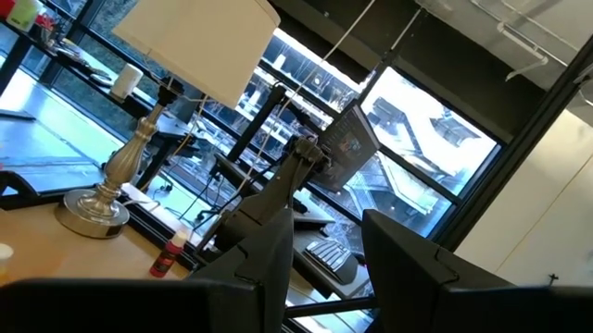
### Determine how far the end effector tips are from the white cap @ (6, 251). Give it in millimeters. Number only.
421

